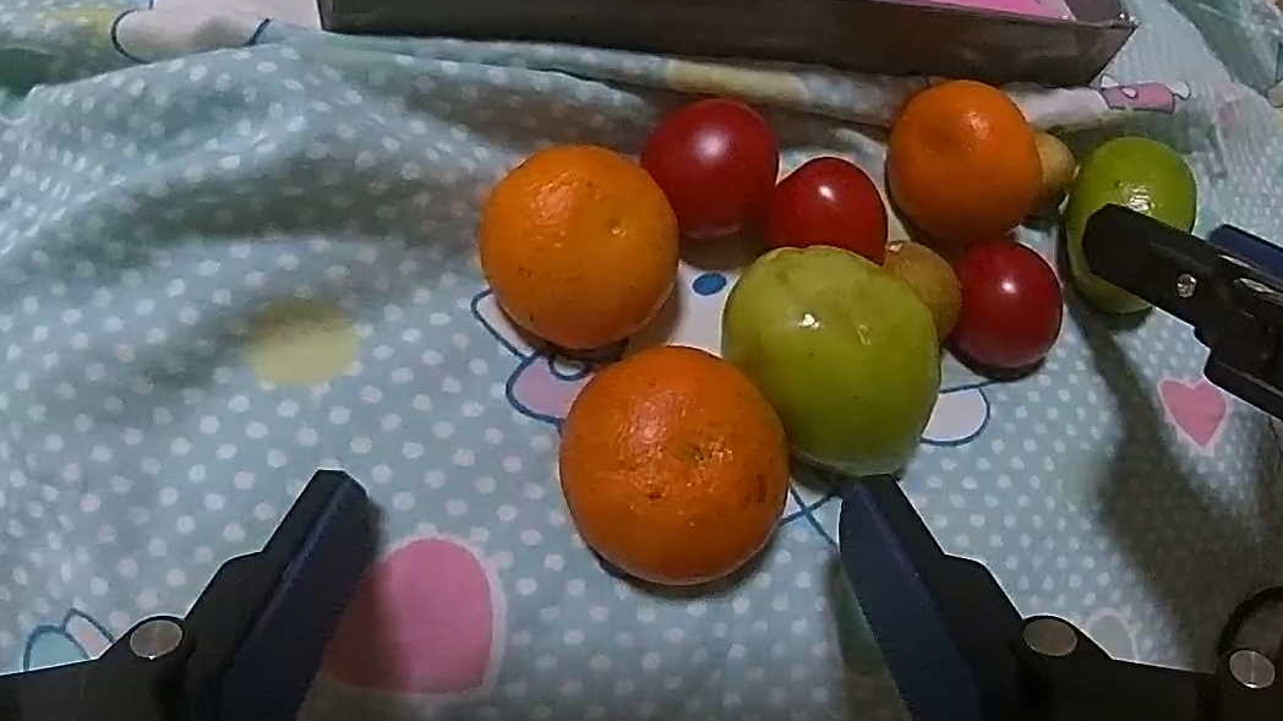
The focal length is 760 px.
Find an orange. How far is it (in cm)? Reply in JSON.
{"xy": [671, 448], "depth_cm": 11.7}
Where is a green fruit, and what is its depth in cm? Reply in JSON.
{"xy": [841, 349], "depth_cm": 13.0}
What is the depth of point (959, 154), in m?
0.162
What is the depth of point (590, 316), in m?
0.136
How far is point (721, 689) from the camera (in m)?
0.122
